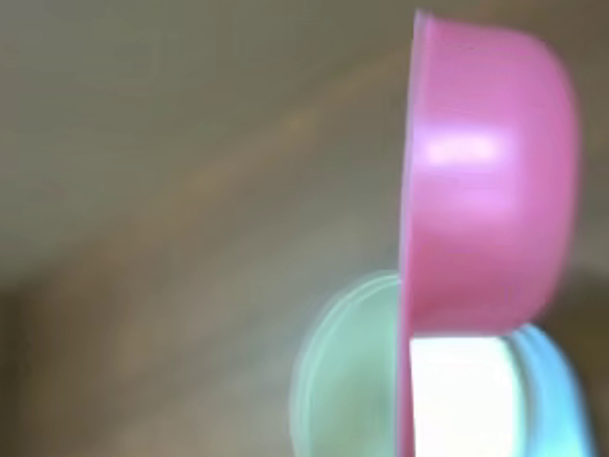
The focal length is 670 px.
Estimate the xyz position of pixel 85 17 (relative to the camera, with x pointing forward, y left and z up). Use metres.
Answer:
(0.558, 0.165, 0.162)

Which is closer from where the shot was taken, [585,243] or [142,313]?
[585,243]

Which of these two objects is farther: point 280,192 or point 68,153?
point 68,153

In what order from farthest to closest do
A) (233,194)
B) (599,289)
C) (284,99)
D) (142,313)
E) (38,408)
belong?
(38,408) → (142,313) → (233,194) → (284,99) → (599,289)

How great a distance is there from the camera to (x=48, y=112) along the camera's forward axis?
2.199 feet

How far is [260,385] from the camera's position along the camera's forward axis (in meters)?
0.639

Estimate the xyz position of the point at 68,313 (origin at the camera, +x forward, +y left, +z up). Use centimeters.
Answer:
(94.2, 30.9, -11.7)

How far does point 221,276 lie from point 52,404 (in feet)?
1.190

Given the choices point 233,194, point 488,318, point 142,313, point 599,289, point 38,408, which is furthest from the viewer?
point 38,408

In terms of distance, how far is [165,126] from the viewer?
70.7 centimetres

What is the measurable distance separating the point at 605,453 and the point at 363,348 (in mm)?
175

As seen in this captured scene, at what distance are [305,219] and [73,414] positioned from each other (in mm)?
442

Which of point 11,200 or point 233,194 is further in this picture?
point 11,200

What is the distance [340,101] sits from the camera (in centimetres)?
64.8

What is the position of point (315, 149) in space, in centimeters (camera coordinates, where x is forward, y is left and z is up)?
(65.7, -1.4, 7.5)

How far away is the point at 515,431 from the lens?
344 mm

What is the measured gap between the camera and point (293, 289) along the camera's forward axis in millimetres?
636

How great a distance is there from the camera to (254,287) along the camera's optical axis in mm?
677

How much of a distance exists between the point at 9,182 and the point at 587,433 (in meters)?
0.658

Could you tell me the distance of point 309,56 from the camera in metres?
0.622

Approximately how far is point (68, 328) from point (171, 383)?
257mm

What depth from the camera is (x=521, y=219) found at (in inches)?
4.65

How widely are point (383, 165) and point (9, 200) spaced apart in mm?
466
